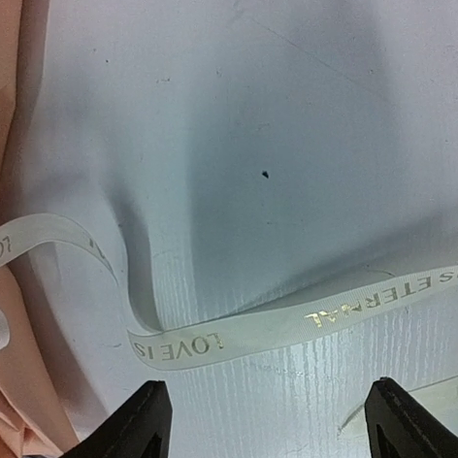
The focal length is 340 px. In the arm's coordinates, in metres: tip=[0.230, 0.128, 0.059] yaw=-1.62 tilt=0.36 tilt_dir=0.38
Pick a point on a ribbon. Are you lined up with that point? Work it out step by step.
Ribbon: at (352, 312)
Spot straight below the gripper: (293, 316)
Error right in the image ~ 0.029 m
Error up in the image ~ 0.003 m
Image right, in the arm's axes = (cos(yaw), sin(yaw)) = (cos(-1.62), sin(-1.62)) = (-0.049, -0.999)
Image up, in the arm's axes = (-sin(yaw), cos(yaw)) = (0.999, -0.049)
Move = error right * image right + error up * image up = 0.029 * (-0.049, -0.999) + 0.003 * (0.999, -0.049) = (0.002, -0.029) m
Target = tip + move = (0.230, 0.128) + (0.002, -0.029) = (0.232, 0.099) m
Length of the move = sqrt(0.002**2 + (-0.029)**2) = 0.029 m
Lined up (within 0.02 m)? 0.029 >= 0.02, so no
